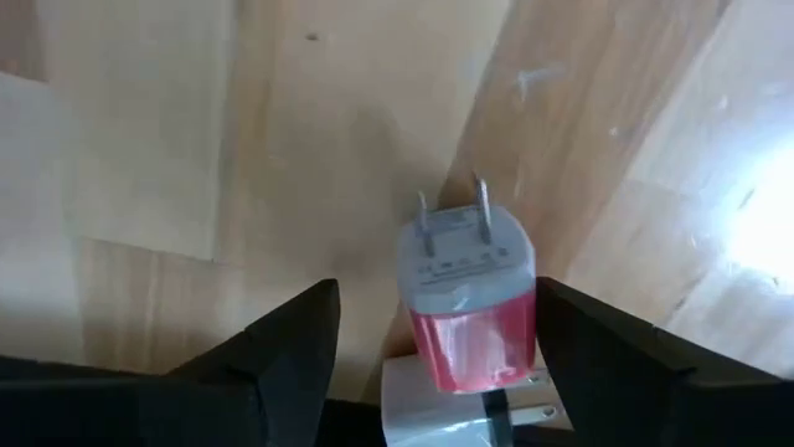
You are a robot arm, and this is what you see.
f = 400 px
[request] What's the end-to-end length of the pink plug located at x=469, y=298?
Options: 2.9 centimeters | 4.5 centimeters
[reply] 4.5 centimeters
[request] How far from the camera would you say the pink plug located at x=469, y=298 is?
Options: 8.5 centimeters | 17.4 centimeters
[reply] 8.5 centimeters
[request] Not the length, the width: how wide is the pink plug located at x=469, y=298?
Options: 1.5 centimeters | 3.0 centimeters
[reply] 3.0 centimeters
